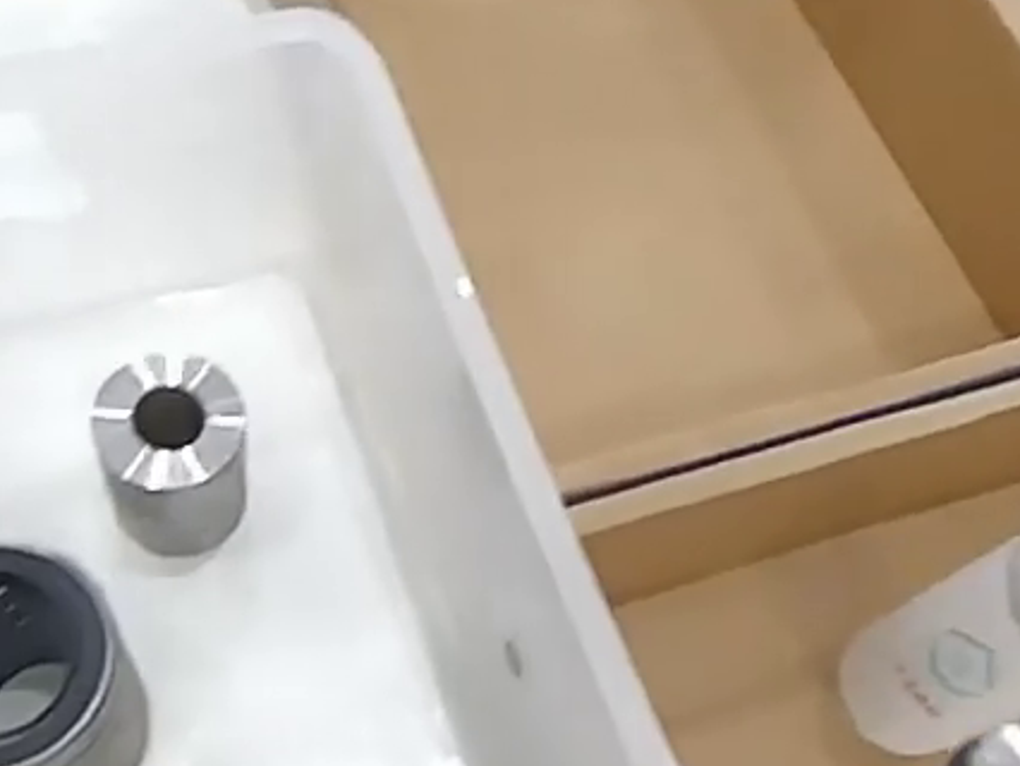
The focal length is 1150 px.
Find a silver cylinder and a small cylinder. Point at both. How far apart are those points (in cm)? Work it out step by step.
Silver cylinder: at (164, 420), depth: about 29.0 cm
Small cylinder: at (3, 673), depth: about 28.5 cm
Gap across the image: about 7.5 cm
Depth gap = 29.0 - 28.5 = 0.5 cm
Straight-line distance = sqrt(gap across the image^2 + depth gap^2) = sqrt(7.5^2 + 0.5^2) = 7.5 cm
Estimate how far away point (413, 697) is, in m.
0.31
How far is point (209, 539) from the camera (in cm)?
31.6
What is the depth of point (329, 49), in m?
0.28
